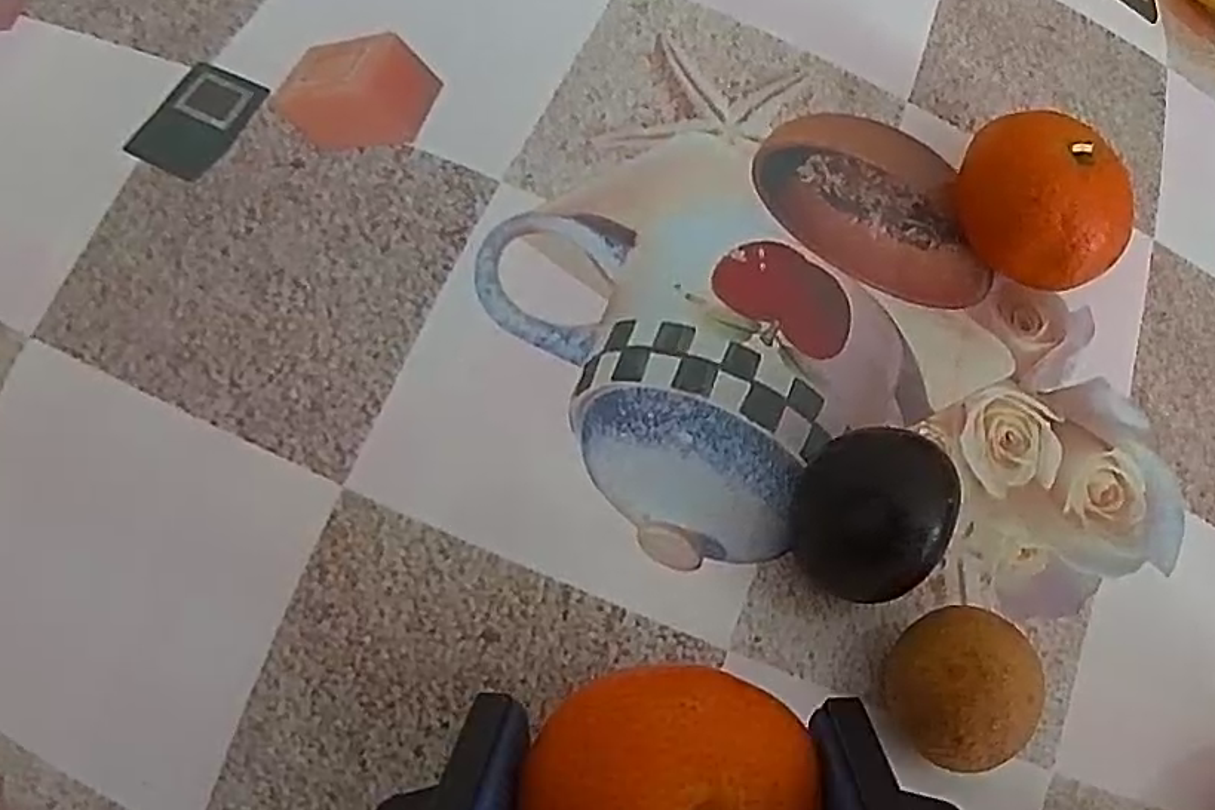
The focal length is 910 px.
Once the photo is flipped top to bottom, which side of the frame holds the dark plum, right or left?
right
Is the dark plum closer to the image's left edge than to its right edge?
no
